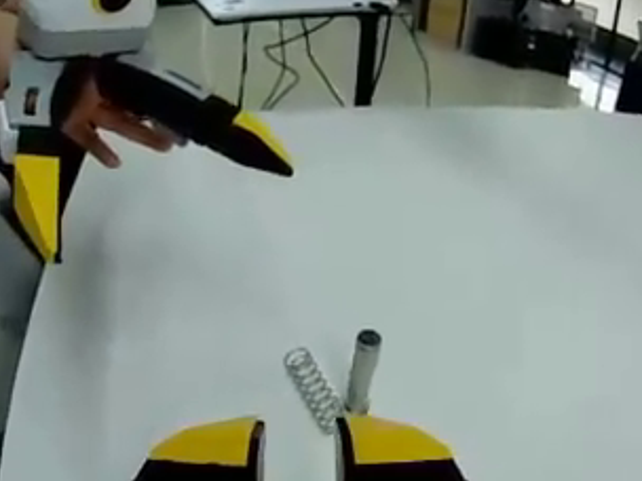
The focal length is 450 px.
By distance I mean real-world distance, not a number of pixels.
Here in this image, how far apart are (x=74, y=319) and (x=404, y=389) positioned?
0.21 meters

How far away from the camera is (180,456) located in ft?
0.28

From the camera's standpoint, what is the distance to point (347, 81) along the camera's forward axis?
122.36 inches

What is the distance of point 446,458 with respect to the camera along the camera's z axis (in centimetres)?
8.9

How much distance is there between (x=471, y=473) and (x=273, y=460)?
3.96 inches

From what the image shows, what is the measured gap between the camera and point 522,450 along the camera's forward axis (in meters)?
0.21

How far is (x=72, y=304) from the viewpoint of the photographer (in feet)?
0.89

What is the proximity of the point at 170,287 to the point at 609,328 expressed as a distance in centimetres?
32.4

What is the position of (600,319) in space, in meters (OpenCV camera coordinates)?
(0.215, 0.061, 0.292)

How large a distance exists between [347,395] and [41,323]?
0.664ft

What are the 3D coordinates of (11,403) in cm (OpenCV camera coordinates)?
(-17.5, 9.7, 20.0)

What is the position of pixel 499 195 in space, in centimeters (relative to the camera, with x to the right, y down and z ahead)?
(18.5, -4.6, 43.6)

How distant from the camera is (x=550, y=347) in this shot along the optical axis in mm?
270

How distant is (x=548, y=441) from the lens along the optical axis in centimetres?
21.1

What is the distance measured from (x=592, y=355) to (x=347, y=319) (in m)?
0.18

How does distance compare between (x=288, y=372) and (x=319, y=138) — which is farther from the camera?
(x=319, y=138)

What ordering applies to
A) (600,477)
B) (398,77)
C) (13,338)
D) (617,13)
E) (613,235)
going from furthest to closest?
(617,13) → (398,77) → (613,235) → (13,338) → (600,477)

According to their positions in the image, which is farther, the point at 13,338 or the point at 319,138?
the point at 319,138

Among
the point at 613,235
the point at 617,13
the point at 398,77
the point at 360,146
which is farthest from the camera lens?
the point at 617,13

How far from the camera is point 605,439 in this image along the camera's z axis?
8.20 inches

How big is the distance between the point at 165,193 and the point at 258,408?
24.5 cm

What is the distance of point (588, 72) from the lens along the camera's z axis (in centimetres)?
468.0

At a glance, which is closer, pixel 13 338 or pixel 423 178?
pixel 13 338
